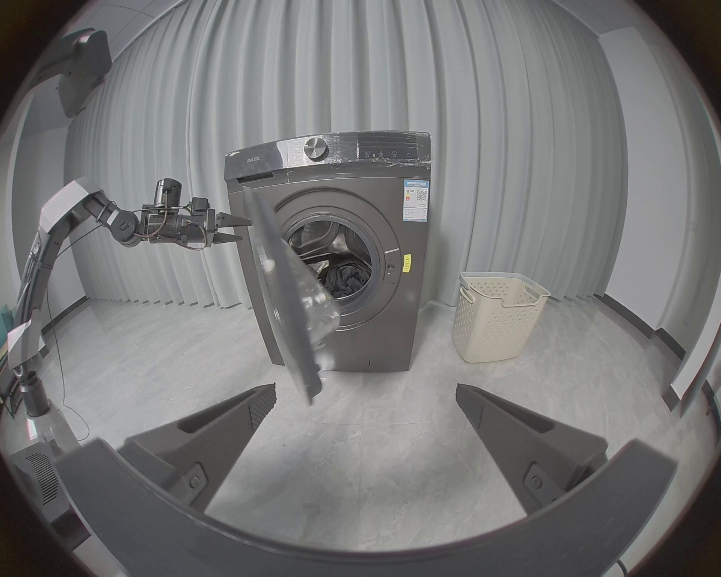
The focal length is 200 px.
The surface at (453, 167) is how far from the camera, in metres? Answer in a sentence.
The depth of the surface at (453, 167) is 0.897 m.
How much distance lies between the washing machine at (408, 315) and the laundry basket at (498, 315), point to point, in metres? Answer in a sentence.
The laundry basket at (498, 315) lies at a distance from the washing machine at (408, 315) of about 0.378 m.
How far is the surface at (207, 271) away from the surface at (243, 366), in metres? Answer in a sentence.
Going straight from the surface at (207, 271) to the surface at (243, 366) covers 0.752 m.
If I'm looking through this camera, how far away is the surface at (213, 156), in metres? Answer in a sentence.
Looking through the camera, the surface at (213, 156) is about 0.831 m away.
Less than 0.4 m from the camera: is that where the washing machine at (408, 315) is?
no
What's farther from the viewpoint: the laundry basket at (498, 315) or the surface at (243, 366)? Answer in a sentence.
Looking at the laundry basket at (498, 315) and the surface at (243, 366), the one further back is the surface at (243, 366).
Measure the straight-line distance from the surface at (453, 167) to the surface at (195, 295). In metres, please. Answer in a sentence.
As the crow flies, the surface at (453, 167) to the surface at (195, 295) is 1.989 m.
